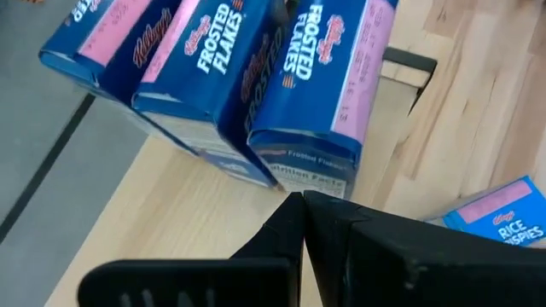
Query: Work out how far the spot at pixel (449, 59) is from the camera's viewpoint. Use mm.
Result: 377 mm.
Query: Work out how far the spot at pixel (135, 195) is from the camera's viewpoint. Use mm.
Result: 233 mm.
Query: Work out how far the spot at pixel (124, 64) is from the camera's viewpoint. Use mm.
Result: 125 mm.
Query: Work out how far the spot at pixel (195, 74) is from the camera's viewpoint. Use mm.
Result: 100 mm.
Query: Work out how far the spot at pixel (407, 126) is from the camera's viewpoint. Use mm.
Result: 360 mm.
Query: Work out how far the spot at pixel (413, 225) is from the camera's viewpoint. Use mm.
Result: 65 mm.
